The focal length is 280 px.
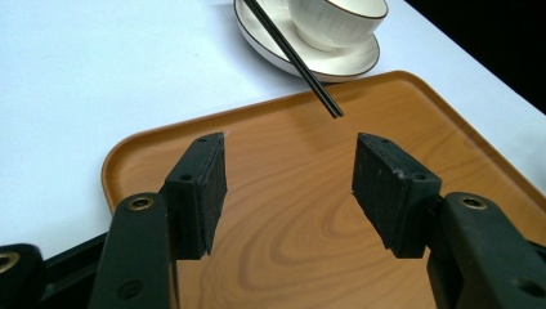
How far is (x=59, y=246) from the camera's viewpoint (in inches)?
6.18

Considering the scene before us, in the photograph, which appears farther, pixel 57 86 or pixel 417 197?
pixel 57 86

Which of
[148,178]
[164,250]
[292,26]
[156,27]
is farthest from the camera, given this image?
[292,26]

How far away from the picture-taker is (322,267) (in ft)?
0.637

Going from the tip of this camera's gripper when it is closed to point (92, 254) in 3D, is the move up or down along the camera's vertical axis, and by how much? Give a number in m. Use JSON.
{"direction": "down", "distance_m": 0.023}

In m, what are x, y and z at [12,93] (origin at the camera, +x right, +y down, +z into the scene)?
(-0.187, -0.044, 0.199)

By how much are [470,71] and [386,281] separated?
42.4 centimetres

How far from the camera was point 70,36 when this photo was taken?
0.244 meters

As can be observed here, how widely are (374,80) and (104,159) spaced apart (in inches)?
11.64

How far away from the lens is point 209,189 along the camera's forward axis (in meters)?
0.081

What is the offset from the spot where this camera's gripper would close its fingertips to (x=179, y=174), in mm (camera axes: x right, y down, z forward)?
(-36, 4, -33)

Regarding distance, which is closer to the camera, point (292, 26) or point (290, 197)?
point (290, 197)

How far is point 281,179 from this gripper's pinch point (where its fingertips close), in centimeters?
11.4

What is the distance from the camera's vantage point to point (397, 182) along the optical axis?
0.077 meters

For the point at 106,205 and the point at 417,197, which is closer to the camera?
the point at 417,197

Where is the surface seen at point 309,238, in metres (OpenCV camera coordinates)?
(0.027, 0.061, 0.204)

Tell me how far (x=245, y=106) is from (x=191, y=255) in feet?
0.583

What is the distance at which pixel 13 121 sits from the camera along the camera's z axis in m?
0.188

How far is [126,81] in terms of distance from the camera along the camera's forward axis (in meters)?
0.236

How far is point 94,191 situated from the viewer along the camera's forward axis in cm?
17.9

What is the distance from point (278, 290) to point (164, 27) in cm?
27.4

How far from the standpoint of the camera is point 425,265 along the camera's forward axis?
0.219 m

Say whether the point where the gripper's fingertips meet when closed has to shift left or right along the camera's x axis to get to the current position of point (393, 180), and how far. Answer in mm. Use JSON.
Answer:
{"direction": "right", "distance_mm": 24}

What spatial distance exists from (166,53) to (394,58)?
0.314m

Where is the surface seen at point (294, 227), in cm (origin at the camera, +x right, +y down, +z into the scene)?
(1.5, 5.3, 20.5)

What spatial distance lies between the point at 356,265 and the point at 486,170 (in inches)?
8.77

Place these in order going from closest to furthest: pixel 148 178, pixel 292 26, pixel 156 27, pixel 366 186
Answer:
pixel 366 186
pixel 148 178
pixel 156 27
pixel 292 26
